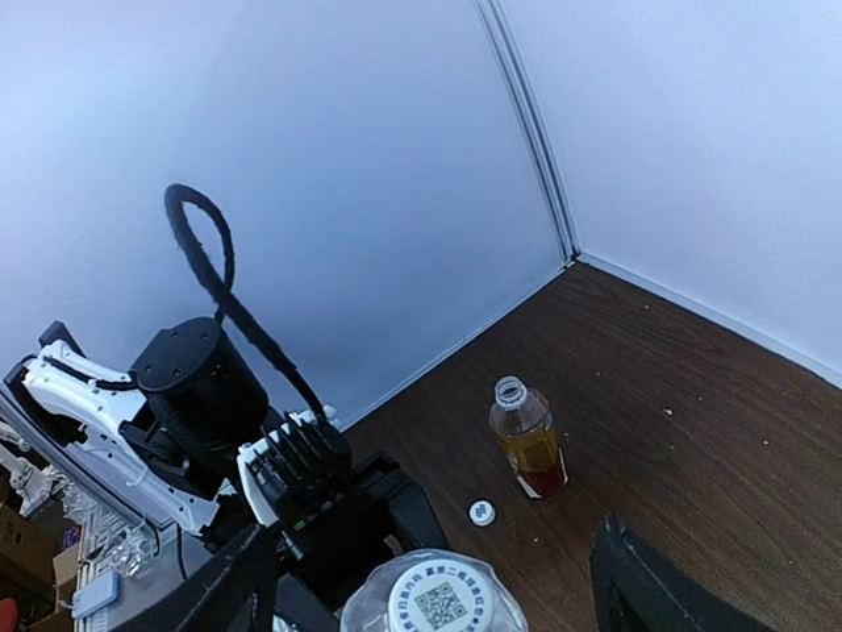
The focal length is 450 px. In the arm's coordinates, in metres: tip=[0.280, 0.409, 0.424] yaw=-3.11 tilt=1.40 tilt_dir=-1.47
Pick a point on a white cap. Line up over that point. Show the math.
White cap: pixel (442, 595)
Spot straight below the gripper: (471, 587)
Offset right in the image ≈ -0.007 m
Offset up in the image ≈ -0.002 m
Image right, in the arm's axes = (cos(yaw), sin(yaw)) = (cos(-3.11), sin(-3.11)) = (-1.000, -0.032)
Image up, in the arm's axes = (-sin(yaw), cos(yaw)) = (0.032, -1.000)
Move = offset right · image right + offset up · image up = -0.007 · (-1.000, -0.032) + (-0.002) · (0.032, -1.000) = (0.007, 0.002) m
Goal = tip + move = (0.280, 0.409) + (0.007, 0.002) = (0.287, 0.411) m
Length of the move = √(0.007² + 0.002²) = 0.007 m
Already lined up (within 0.02 m)? 0.007 < 0.02, so yes
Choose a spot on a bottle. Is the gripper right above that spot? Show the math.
Bottle: pixel (521, 418)
Spot straight below the gripper: (471, 587)
Offset right in the image ≈ -0.005 m (measured parallel to the ground, though from here the point appears right of the landing spot)
Offset up in the image ≈ 0.251 m
Image right, in the arm's axes = (cos(yaw), sin(yaw)) = (cos(-3.11), sin(-3.11)) = (-1.000, -0.032)
Image up, in the arm's axes = (-sin(yaw), cos(yaw)) = (0.032, -1.000)
Move = offset right · image right + offset up · image up = -0.005 · (-1.000, -0.032) + 0.251 · (0.032, -1.000) = (0.013, -0.251) m
Goal = tip + move = (0.280, 0.409) + (0.013, -0.251) = (0.293, 0.158) m
Length of the move = √(0.013² + (-0.251)²) = 0.251 m
Lined up (within 0.02 m)? 0.251 ≥ 0.02, so no
